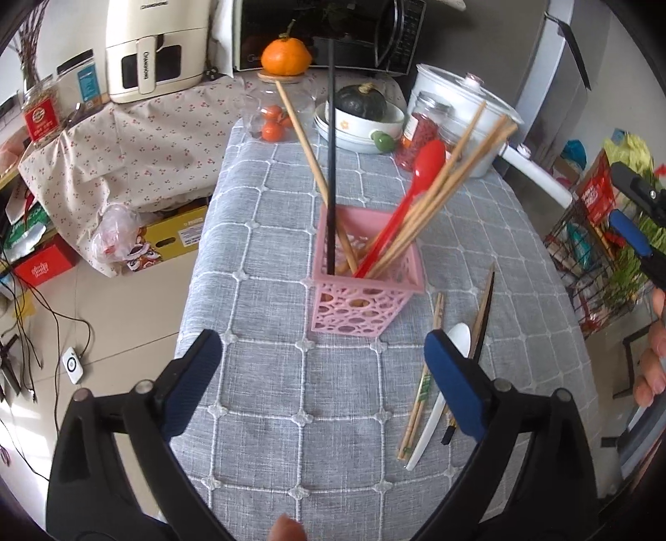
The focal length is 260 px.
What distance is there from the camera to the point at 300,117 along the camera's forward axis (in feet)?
1.487

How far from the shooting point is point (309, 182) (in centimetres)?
36.2

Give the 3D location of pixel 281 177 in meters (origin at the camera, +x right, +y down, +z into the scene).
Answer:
(-0.060, -0.125, 0.361)

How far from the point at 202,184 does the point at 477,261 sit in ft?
1.832

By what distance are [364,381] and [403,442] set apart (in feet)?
0.233

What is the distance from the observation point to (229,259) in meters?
0.268

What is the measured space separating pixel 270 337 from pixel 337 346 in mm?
63

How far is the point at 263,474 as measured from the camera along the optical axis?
0.150 meters

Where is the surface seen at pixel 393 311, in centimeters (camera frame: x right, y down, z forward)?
(5.7, 3.9, 19.5)

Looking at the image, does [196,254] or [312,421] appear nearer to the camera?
[312,421]

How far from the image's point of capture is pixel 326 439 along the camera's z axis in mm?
177

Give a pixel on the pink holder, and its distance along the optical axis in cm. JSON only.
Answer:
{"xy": [366, 287], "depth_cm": 16.0}

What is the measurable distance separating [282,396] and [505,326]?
0.928 ft

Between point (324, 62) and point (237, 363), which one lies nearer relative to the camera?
point (237, 363)

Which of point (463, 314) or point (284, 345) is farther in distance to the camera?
point (463, 314)

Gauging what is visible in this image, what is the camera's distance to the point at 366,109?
377mm

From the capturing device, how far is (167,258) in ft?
1.955

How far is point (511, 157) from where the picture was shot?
0.386m
